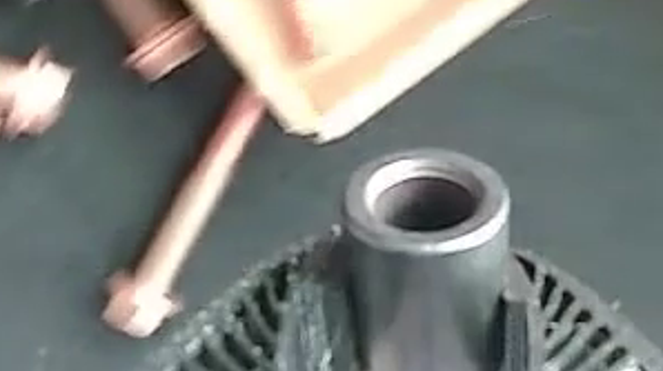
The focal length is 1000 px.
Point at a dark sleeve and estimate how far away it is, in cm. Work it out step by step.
Location: (419, 307)
Edge pixels: (353, 312), (508, 305)
Apparent size = sqrt((508 - 353)**2 + (312 - 305)**2) = 155 px
Real size ~ 1.9 cm
Depth = focal length * real size / apparent size = 1000 * 1.9 / 155 = 12.3 cm
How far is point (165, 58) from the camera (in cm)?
27.2
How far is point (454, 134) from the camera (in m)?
0.318
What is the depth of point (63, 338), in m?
0.280
